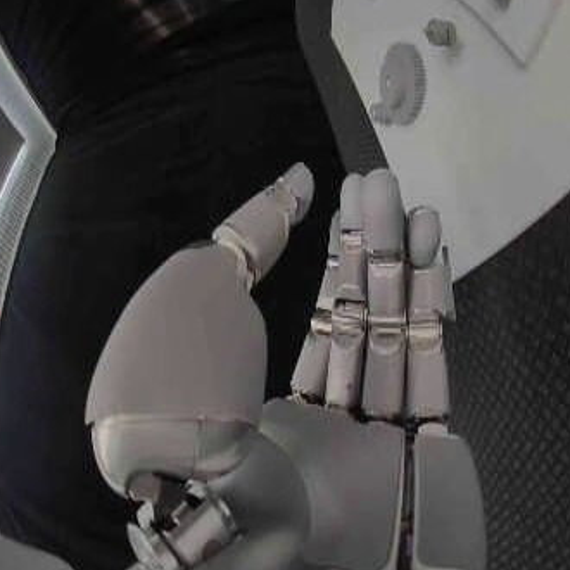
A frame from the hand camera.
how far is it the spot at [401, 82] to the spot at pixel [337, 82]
That's roughly 0.210 meters.
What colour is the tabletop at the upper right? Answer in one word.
White
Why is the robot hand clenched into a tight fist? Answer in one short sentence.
It isn't clenched; the hand is open with its fingers extended.
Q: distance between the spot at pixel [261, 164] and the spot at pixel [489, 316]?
approx 0.879 meters
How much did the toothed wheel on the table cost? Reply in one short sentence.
I can't tell its price from the photo.
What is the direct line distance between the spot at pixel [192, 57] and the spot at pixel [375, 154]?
Approximately 1.359 meters.
